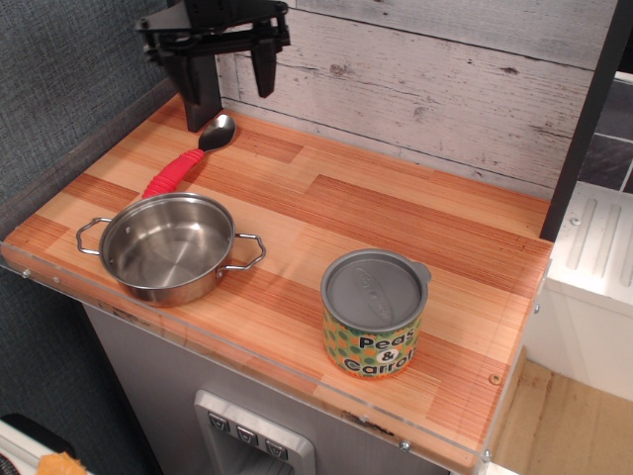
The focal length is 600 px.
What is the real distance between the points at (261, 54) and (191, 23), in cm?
5.2
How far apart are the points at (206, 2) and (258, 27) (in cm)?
4.3
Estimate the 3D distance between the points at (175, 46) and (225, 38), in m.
0.035
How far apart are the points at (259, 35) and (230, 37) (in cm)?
2.2
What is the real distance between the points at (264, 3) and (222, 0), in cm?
3.7
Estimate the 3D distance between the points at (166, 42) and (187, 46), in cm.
1.5
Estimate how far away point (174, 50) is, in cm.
41.5
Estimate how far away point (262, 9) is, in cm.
41.1
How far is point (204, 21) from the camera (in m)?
0.400
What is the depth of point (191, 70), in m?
0.447
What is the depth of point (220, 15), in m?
0.398
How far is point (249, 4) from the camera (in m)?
0.416
